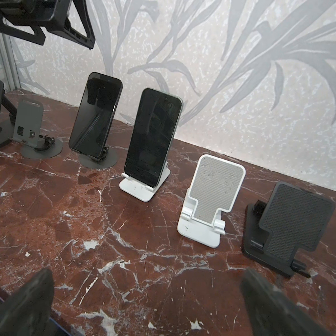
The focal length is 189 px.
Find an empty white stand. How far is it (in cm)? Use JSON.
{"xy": [209, 204], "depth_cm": 28.7}
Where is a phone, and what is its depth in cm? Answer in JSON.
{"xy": [95, 114], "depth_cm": 36.3}
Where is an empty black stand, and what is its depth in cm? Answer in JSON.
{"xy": [290, 223], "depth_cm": 25.4}
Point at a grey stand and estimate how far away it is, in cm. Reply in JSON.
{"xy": [31, 128], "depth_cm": 36.8}
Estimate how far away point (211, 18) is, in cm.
42.2
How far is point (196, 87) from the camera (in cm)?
50.2
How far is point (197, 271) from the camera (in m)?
0.259
